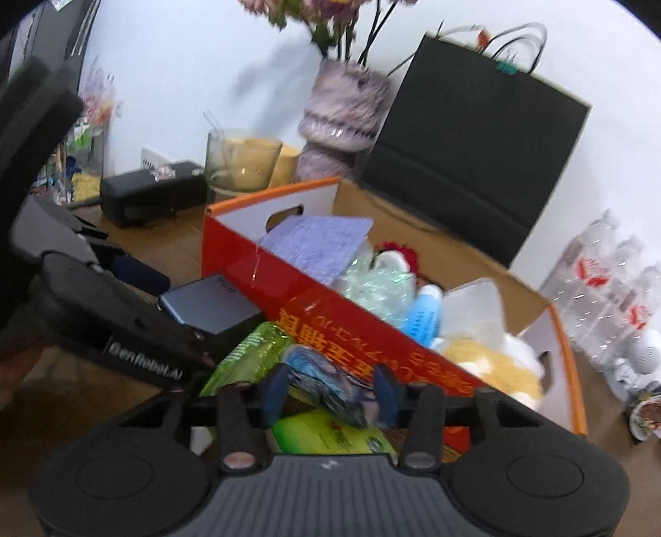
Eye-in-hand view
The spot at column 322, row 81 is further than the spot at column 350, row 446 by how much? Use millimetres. 225mm
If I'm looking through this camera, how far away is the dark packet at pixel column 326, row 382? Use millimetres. 161mm
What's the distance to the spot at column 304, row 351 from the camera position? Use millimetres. 182mm
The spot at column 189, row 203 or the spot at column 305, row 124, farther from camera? the spot at column 305, row 124
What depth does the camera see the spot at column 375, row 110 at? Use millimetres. 408mm
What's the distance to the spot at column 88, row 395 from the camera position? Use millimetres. 136mm
